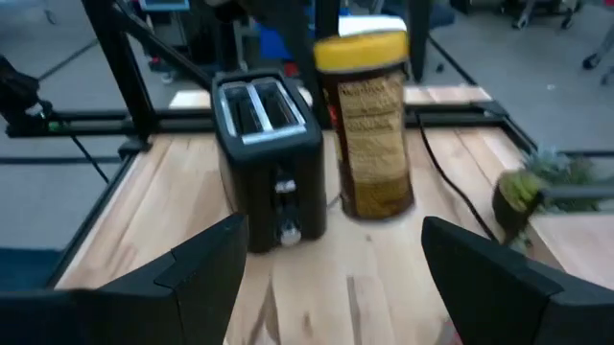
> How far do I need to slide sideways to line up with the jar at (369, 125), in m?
Right 0.021 meters
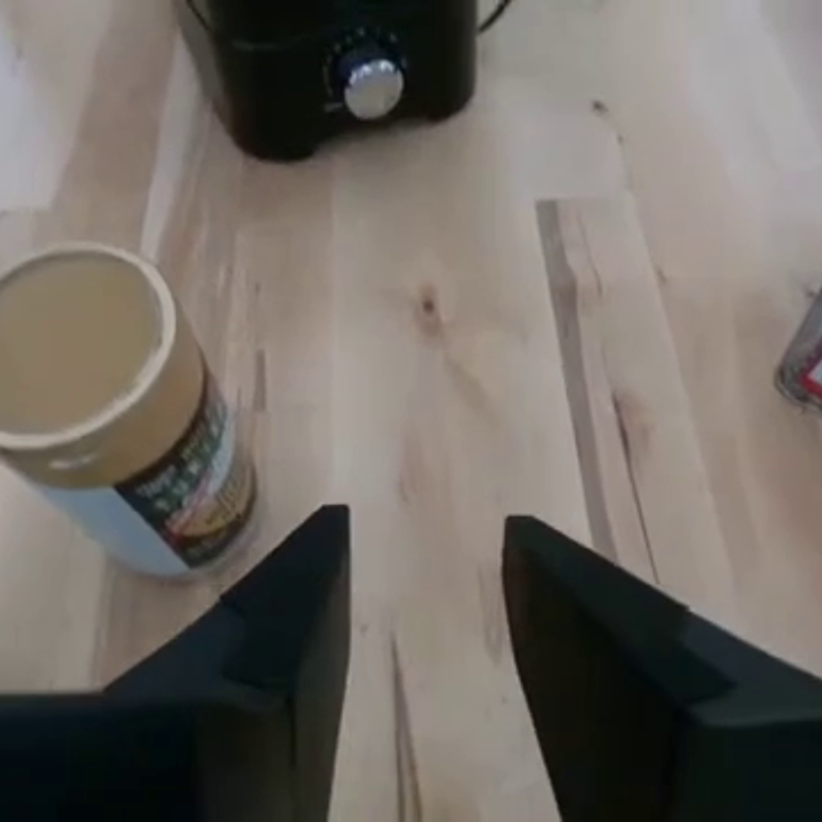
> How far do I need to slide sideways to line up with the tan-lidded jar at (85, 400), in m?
Left 0.076 meters
